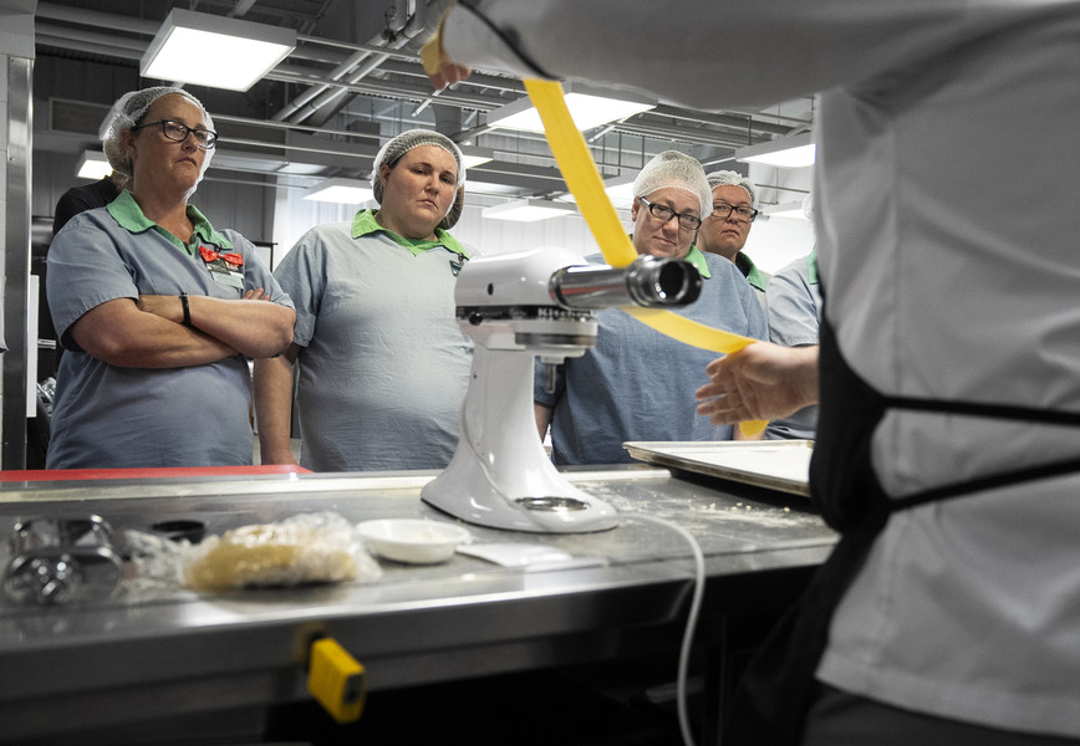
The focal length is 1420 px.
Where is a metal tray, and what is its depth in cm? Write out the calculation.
Position in the image: (737, 460)
Endpoints: (622, 445), (809, 468)
Size in pixels = √((809 - 622)² + (468 - 445)²) = 188 px
Actual size ≈ 30.4 cm
Distance from the camera = focal length × actual size / size in pixels = 1420 × 30.4 / 188 = 229.6 cm
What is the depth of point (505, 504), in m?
1.813
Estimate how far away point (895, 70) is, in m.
1.372
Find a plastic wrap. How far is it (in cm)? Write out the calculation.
Position in the image: (259, 555)
Endpoints: (137, 562), (366, 550)
Size in pixels = √((366 - 137)² + (562 - 550)²) = 229 px
Actual size ≈ 23.6 cm
Distance from the camera = focal length × actual size / size in pixels = 1420 × 23.6 / 229 = 146.3 cm
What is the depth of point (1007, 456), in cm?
131.0
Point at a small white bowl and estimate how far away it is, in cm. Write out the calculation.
Position in the image: (413, 540)
Endpoints: (360, 535), (470, 540)
Size in pixels = √((470 - 360)² + (540 - 535)²) = 110 px
Actual size ≈ 12.3 cm
Distance from the camera = focal length × actual size / size in pixels = 1420 × 12.3 / 110 = 158.8 cm
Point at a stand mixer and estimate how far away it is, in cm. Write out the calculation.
Position in the image: (505, 368)
Endpoints: (483, 525), (577, 259)
Size in pixels = √((577 - 483)² + (525 - 259)²) = 282 px
Actual size ≈ 36.6 cm
Distance from the camera = focal length × actual size / size in pixels = 1420 × 36.6 / 282 = 184.3 cm
